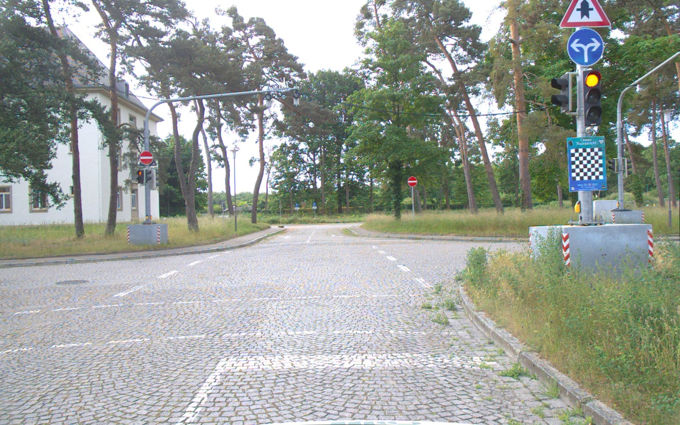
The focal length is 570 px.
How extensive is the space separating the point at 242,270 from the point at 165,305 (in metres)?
5.47

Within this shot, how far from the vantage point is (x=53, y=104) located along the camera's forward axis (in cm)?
2321

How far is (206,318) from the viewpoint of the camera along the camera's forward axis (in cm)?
854

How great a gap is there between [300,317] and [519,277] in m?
3.18

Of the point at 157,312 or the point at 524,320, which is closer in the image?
the point at 524,320

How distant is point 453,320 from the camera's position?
7996mm

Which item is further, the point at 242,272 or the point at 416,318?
the point at 242,272

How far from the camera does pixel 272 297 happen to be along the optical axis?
10302mm

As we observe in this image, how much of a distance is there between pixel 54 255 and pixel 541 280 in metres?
20.1

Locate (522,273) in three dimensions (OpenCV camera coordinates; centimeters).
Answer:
(239, 83, 769)

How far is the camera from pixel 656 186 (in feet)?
202

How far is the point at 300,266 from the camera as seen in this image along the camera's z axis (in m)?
15.8

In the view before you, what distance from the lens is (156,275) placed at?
1479 centimetres

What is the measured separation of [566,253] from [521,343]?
6.52 feet

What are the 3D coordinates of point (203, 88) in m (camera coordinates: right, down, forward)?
(-6.95, -5.65, 28.06)

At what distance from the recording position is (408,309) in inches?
351

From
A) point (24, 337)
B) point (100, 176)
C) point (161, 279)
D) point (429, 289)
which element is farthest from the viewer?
point (100, 176)

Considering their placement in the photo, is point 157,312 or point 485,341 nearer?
point 485,341

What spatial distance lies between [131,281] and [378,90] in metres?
29.0

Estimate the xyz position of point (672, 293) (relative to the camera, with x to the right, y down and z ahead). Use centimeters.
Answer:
(339, 83, 594)

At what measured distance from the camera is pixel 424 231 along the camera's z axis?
33636mm

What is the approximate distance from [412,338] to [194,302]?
475 centimetres

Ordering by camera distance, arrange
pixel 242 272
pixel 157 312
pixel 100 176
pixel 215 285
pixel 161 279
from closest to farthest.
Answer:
1. pixel 157 312
2. pixel 215 285
3. pixel 161 279
4. pixel 242 272
5. pixel 100 176
